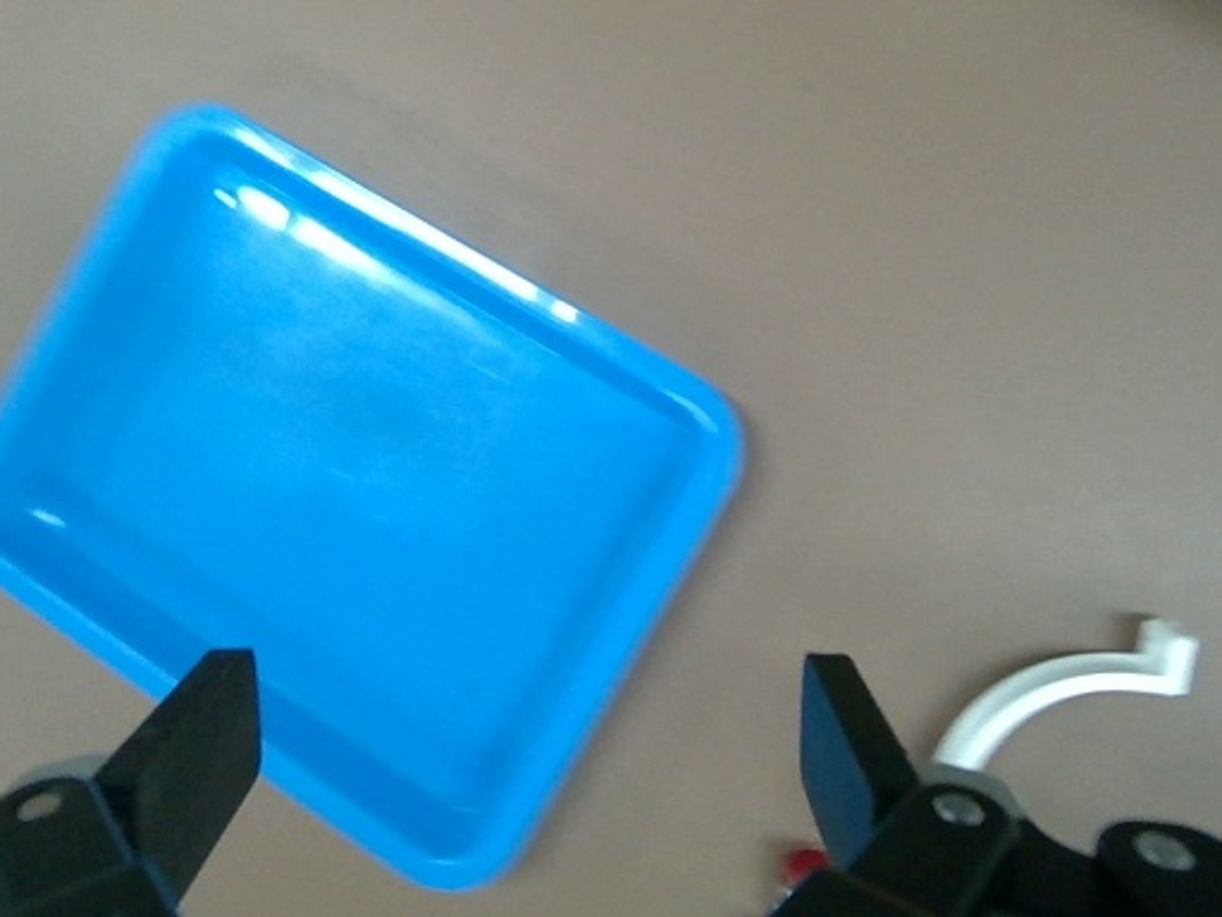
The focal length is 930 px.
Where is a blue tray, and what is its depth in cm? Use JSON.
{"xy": [177, 395], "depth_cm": 47.6}
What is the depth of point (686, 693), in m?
0.436
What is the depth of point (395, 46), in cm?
47.2
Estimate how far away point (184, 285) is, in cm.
47.9
